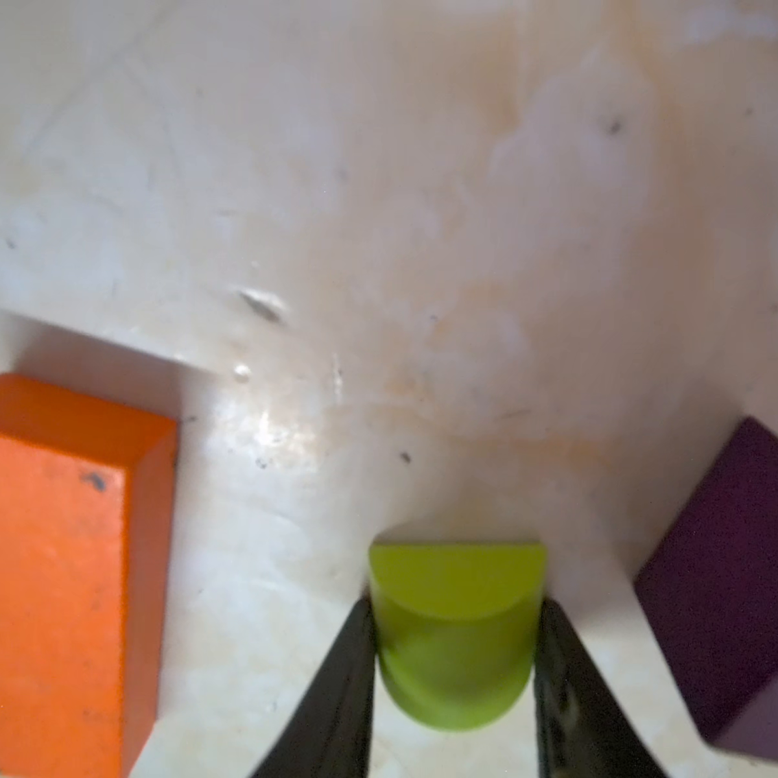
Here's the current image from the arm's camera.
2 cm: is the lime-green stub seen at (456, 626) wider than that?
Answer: Yes
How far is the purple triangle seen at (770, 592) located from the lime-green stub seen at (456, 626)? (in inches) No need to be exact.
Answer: My estimate is 2 in.
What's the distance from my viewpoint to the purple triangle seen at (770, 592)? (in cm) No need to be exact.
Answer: It's about 7 cm away.
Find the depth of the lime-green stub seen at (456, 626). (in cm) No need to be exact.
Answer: Its depth is about 8 cm.
